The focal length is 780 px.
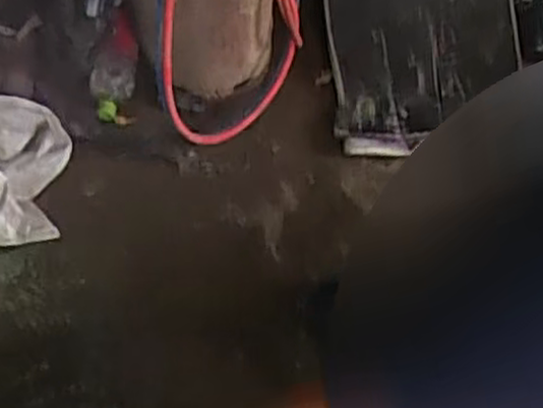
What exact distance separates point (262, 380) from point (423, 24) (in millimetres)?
724

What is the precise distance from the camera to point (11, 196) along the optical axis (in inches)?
54.87

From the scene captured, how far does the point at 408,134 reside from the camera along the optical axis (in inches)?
57.62

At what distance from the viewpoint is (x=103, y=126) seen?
1.45 meters

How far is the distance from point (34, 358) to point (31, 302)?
10.6 cm

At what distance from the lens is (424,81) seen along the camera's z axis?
146.8 centimetres

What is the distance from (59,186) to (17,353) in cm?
30.0

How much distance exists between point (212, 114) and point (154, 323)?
409mm

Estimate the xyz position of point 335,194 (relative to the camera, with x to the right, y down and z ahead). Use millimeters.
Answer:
(119, -17, 1461)

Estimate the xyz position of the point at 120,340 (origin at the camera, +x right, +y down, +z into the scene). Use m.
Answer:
(-0.263, 0.237, 1.383)

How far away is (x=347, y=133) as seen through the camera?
1.44m

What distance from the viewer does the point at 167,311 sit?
1.41 m

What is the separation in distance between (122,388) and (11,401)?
0.580 feet

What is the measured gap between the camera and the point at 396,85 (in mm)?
1472

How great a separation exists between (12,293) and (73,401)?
0.726 feet

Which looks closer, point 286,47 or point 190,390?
point 190,390

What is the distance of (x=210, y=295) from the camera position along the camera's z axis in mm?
1424

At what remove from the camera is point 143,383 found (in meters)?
1.36

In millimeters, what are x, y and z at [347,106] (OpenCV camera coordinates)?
(143, -184, 1470)
